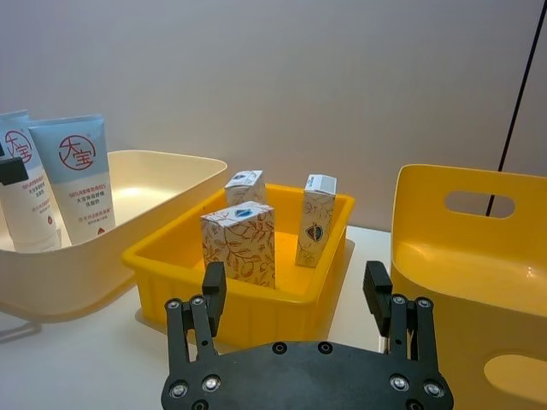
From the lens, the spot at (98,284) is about 13.0 inches away.
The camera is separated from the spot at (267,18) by 18.6 inches.
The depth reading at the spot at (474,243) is 17.3 inches.
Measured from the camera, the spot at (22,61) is 26.2 inches away.
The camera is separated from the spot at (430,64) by 16.6 inches.
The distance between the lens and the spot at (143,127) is 24.3 inches.
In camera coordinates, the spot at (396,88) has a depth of 17.6 inches.
